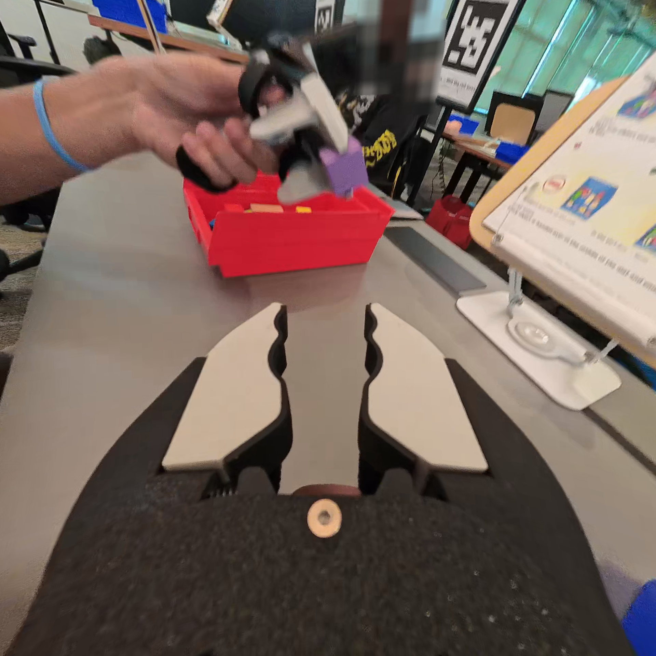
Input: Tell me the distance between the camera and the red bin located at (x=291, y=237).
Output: 15.6 inches
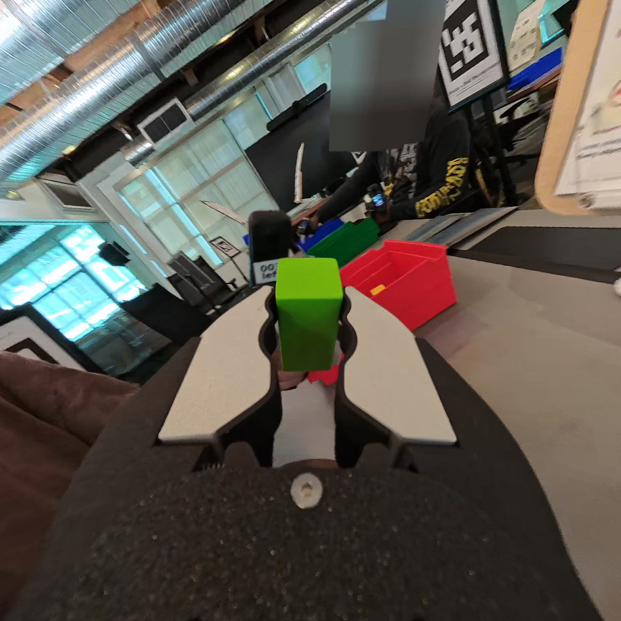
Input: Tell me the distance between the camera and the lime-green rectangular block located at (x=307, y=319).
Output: 4.7 inches
